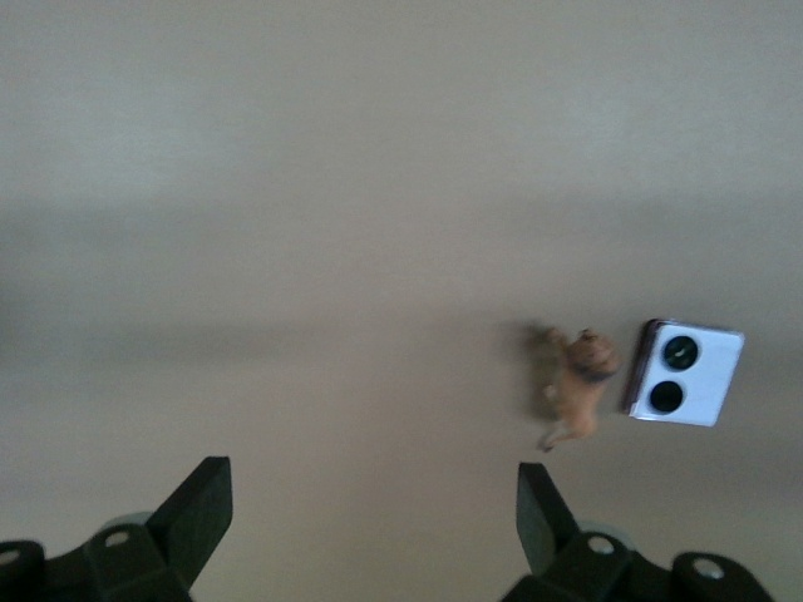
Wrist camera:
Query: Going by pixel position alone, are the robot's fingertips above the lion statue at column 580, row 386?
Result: no
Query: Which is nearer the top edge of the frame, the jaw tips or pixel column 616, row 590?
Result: the jaw tips
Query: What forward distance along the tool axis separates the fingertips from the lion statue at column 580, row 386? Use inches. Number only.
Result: 7.4
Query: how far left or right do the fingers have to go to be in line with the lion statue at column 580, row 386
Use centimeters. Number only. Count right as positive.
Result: +13.7
